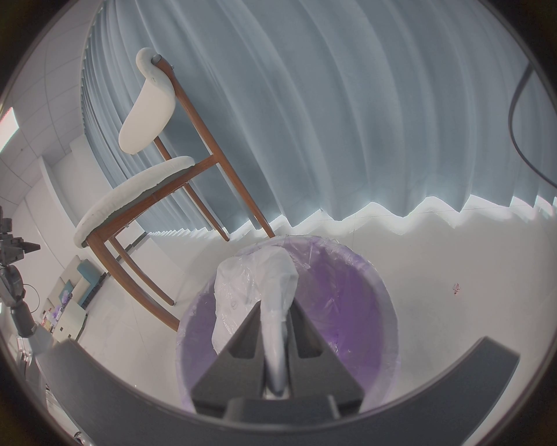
The surface at (160, 302) sits 0.592 m from the camera.
Measured point to point, the surface at (407, 231) and the surface at (319, 159) are 0.347 m apart.
Of the two, the surface at (382, 119) and the surface at (406, 224), the one nearest the camera is the surface at (382, 119).
From the viewpoint of this photo, the surface at (174, 224) is 1.266 m away.
The estimated depth of the surface at (407, 231) from the camera is 0.373 m.
The surface at (381, 110) appears at a camera distance of 0.254 m.
The surface at (319, 159) lies at roughly 0.387 m from the camera.
